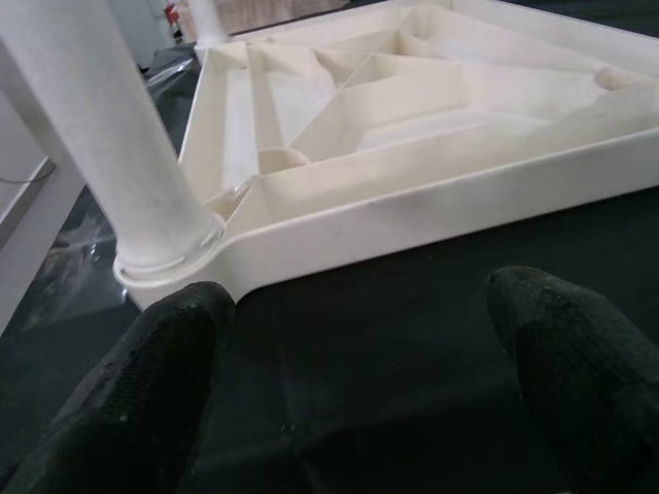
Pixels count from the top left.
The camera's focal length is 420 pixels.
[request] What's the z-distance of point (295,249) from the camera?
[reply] 7.3 in
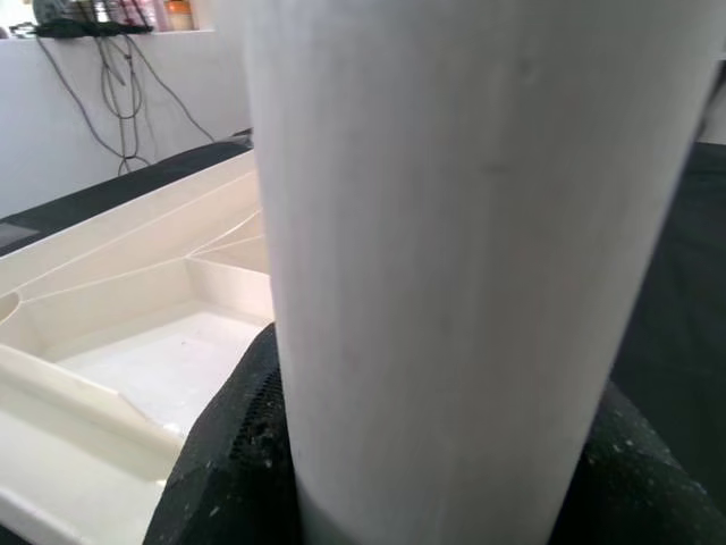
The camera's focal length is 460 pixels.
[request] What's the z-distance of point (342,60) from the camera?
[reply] 1.7 in
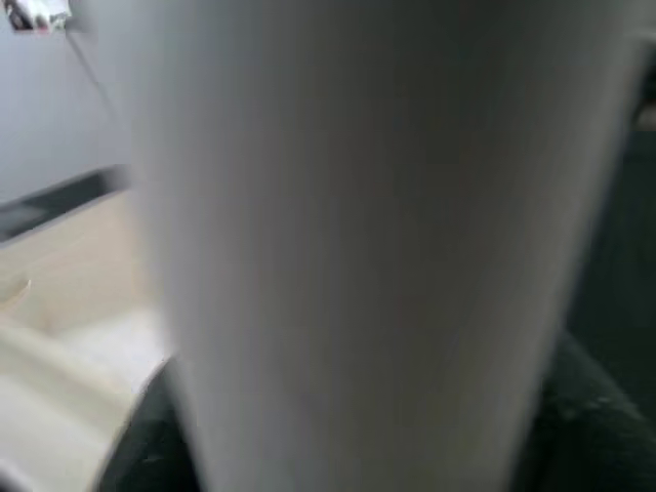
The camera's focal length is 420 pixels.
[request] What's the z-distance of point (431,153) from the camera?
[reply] 1.9 in
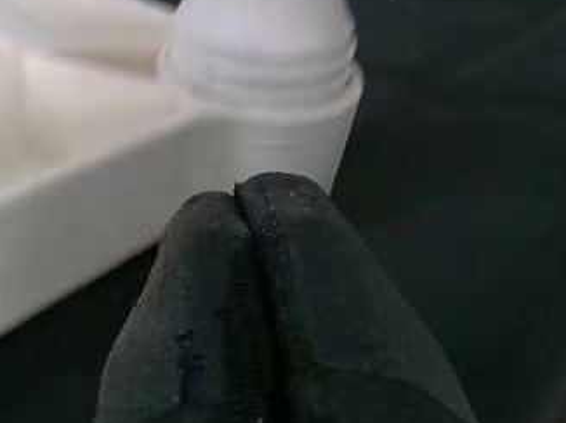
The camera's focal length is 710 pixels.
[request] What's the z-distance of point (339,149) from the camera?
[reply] 8.3 in
